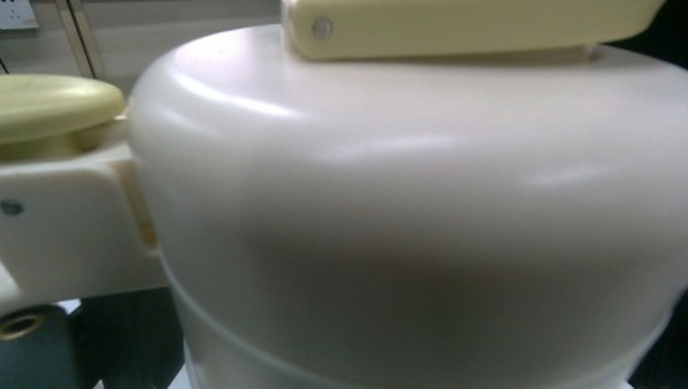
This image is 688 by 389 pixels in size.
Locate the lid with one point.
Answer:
(406,201)

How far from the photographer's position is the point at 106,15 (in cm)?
109.7

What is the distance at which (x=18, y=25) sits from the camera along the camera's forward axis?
3.155 feet

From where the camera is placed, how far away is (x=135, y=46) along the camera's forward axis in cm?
118.6

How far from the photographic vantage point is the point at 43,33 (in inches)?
39.80

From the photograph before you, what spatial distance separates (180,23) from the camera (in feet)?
4.068

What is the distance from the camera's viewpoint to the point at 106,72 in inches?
45.72
